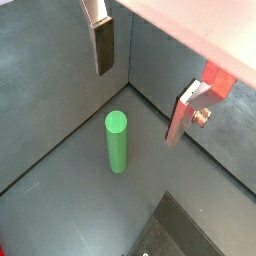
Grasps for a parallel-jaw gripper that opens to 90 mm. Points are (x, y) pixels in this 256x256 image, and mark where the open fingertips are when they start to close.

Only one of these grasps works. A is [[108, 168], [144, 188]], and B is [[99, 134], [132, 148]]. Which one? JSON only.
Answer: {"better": "B", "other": "misses"}

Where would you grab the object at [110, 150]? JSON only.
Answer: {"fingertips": [[100, 139], [133, 136]]}

